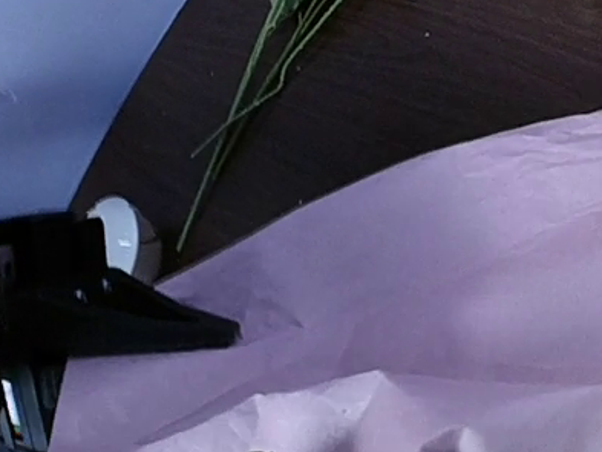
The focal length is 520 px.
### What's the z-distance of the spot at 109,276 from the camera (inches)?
8.7

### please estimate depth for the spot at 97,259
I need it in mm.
229

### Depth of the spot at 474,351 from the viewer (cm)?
18.0

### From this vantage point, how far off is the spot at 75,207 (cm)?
69.1

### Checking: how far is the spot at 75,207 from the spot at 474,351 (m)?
0.642

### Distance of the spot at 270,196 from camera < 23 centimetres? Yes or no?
no

